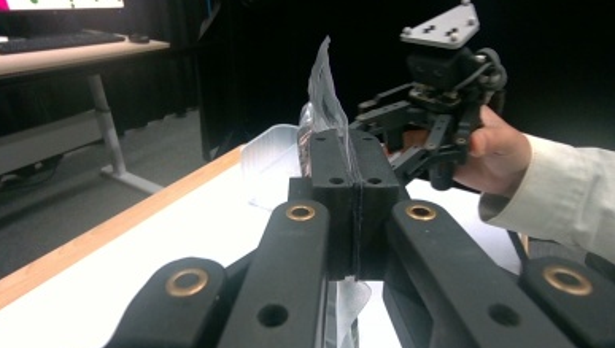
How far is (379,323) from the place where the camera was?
37.6 cm

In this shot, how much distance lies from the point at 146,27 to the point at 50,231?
1397 mm

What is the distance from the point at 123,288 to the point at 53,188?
1736 mm

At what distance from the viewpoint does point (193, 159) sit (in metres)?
2.05

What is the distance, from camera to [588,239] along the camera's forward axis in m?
0.31

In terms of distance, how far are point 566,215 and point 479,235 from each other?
20.3 cm

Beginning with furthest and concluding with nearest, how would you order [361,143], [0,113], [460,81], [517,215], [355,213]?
[0,113], [517,215], [460,81], [361,143], [355,213]

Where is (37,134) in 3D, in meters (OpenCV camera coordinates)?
(-1.143, -0.168, 1.488)

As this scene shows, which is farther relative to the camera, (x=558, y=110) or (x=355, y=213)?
(x=558, y=110)

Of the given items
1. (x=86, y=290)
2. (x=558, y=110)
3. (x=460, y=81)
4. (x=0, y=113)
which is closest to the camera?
(x=460, y=81)

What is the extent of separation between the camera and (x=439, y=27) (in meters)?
0.28

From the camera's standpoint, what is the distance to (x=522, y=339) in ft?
0.15

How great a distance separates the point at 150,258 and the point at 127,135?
2.14 m

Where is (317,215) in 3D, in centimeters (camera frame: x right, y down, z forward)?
(0.2, 0.9, 7.6)

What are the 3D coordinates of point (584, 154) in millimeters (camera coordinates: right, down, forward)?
(254, -17, 305)

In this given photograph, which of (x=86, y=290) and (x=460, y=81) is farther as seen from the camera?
(x=86, y=290)

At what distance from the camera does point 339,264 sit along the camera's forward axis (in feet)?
0.30

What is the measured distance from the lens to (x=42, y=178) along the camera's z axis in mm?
1857

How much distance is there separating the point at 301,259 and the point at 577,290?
4.6cm

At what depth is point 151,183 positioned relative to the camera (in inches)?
69.94

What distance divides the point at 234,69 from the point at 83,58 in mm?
517

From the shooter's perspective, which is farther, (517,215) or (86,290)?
(86,290)

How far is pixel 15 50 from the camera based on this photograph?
3.909 ft
